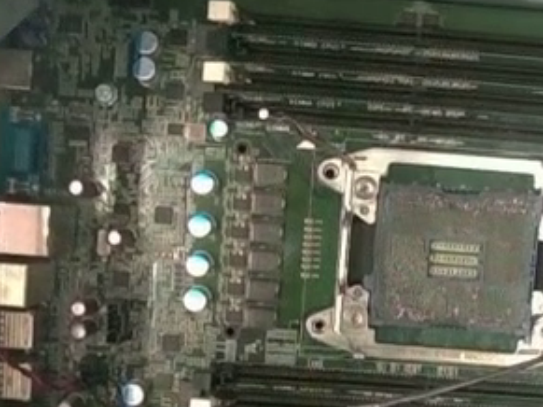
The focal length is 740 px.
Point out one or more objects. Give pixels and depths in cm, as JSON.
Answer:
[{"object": "open dark socket", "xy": [456, 262], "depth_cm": 26.4}]

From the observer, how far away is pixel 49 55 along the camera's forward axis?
276 millimetres

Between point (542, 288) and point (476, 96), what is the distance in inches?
2.91

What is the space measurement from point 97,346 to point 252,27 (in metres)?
0.13

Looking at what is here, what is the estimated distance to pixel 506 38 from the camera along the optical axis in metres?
0.26

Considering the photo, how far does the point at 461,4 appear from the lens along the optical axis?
26.7 centimetres

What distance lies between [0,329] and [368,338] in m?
0.13

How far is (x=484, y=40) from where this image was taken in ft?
0.86

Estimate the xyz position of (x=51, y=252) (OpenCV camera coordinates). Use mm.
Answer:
(-73, 17, 252)

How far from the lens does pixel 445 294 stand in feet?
0.87

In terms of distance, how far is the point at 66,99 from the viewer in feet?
0.91

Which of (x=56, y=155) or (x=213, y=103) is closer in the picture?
(x=213, y=103)

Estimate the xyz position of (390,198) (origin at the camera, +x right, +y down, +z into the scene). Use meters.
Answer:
(0.043, -0.002, 0.265)

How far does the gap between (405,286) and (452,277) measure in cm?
1.7

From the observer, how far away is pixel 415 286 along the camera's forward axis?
265mm

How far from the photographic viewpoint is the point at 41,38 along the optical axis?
10.83 inches
